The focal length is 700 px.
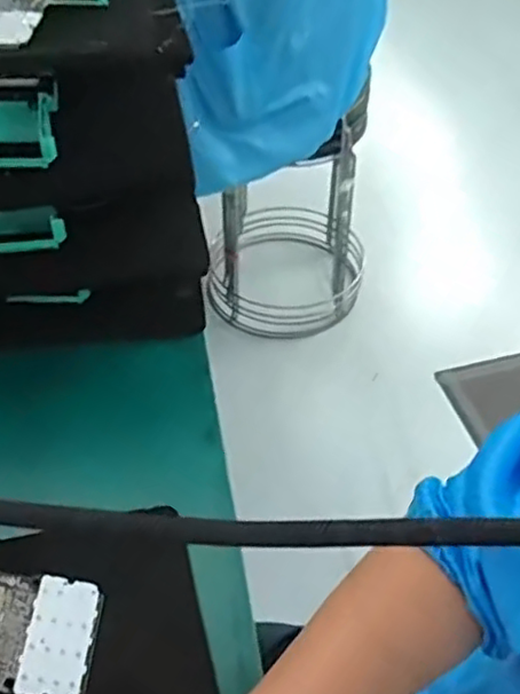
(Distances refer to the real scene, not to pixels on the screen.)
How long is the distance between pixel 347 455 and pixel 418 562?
1.35 m

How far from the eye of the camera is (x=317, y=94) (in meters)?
1.18

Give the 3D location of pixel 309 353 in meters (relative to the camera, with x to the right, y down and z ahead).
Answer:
(0.120, 0.017, 1.698)

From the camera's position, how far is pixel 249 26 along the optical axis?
3.494 feet

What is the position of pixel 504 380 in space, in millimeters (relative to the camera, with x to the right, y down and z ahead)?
(537, 76, 1550)

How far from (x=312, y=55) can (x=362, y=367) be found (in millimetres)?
779

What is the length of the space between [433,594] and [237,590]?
12.4 cm

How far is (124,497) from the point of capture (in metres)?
0.48

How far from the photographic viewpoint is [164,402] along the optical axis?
51.9 centimetres

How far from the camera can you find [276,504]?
1635 mm

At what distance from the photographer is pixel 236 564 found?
1.431 feet

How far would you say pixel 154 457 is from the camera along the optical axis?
1.623ft

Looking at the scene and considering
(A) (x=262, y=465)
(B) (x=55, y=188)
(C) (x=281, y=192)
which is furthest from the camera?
(C) (x=281, y=192)

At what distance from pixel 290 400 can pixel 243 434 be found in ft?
0.46

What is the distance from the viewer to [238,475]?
5.374 ft

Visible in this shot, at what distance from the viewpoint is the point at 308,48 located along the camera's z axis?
1121 mm

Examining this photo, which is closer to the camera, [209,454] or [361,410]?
[209,454]

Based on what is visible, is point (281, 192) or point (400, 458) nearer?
point (400, 458)

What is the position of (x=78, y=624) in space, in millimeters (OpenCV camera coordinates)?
(-102, 156, 383)

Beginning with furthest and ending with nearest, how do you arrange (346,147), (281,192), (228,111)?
1. (281,192)
2. (346,147)
3. (228,111)

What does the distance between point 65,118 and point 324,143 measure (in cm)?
87.0

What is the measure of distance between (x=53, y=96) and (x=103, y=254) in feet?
0.35

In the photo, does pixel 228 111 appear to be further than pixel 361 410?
No
